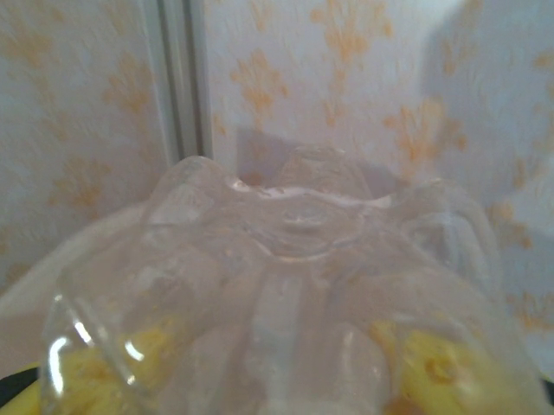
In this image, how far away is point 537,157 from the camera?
0.221 metres

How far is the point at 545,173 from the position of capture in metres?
0.224

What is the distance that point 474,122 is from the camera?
0.228m

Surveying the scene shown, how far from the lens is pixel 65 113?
25.1cm

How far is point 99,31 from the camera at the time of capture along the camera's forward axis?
249 mm

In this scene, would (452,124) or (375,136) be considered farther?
(375,136)

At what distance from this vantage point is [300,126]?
0.992 feet

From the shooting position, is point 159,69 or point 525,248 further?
point 159,69

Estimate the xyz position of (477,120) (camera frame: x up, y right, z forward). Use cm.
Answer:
(5.9, 13.8, 22.7)

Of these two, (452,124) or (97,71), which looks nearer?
(452,124)

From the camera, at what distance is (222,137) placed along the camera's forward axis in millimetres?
359

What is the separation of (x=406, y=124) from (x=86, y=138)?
25.2 centimetres

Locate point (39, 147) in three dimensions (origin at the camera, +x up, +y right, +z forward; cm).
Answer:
(4.4, -16.9, 24.4)

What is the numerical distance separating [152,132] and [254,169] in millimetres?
108

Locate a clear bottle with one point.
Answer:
(286, 285)

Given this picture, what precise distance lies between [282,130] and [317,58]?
0.075 m

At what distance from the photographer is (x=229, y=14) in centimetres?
27.5

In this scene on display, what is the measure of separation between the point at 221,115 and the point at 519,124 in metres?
0.249
